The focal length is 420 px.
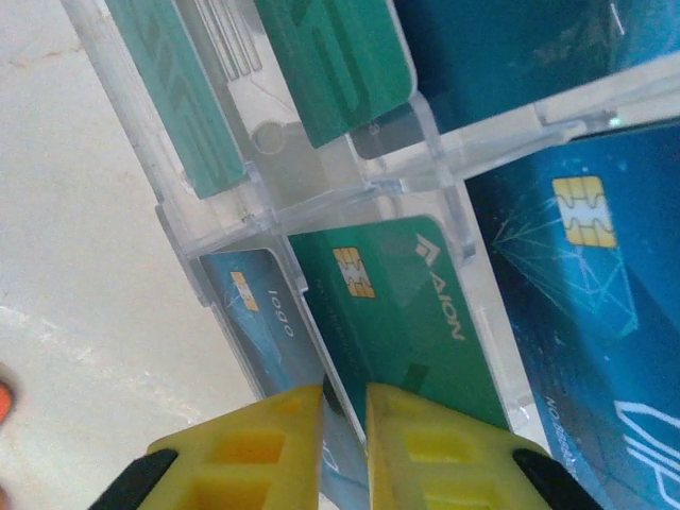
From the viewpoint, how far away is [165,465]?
0.197ft

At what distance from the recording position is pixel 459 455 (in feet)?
0.227

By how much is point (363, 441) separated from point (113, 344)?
85mm

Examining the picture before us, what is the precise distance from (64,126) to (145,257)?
0.138ft

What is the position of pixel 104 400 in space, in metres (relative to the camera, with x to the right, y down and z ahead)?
(-0.074, 0.046, 0.131)

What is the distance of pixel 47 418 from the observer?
0.130 metres

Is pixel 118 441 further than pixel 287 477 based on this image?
Yes

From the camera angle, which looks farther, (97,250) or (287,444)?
(97,250)

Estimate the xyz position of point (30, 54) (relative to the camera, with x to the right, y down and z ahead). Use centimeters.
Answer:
(-8.3, -5.4, 11.1)

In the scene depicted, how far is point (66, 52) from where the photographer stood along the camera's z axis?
0.112 metres

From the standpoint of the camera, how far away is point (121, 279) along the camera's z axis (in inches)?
4.93

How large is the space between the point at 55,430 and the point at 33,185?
77mm

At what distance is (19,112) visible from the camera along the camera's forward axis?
4.47 inches

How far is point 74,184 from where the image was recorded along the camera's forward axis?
0.389 ft

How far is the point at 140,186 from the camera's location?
4.75 inches

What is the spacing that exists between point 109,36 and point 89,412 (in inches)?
4.44

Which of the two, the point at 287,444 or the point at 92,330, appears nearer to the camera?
the point at 287,444
